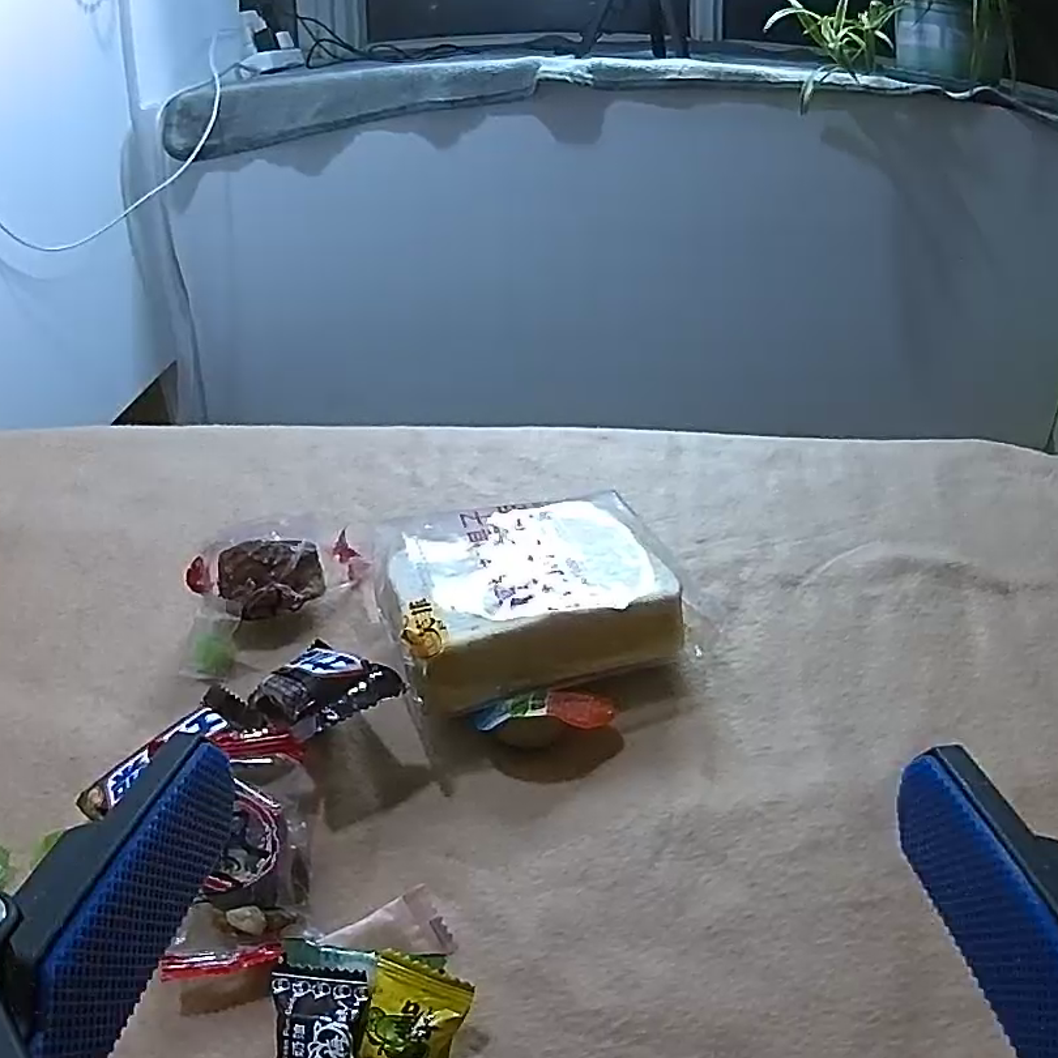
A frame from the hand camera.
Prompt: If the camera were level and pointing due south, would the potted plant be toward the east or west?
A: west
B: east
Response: A

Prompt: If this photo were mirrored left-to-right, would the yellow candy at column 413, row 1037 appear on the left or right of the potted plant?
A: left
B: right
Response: B

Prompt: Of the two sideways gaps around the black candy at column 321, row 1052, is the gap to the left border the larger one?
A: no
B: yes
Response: A

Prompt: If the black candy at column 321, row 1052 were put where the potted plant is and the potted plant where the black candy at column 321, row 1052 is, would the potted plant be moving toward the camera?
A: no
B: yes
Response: B

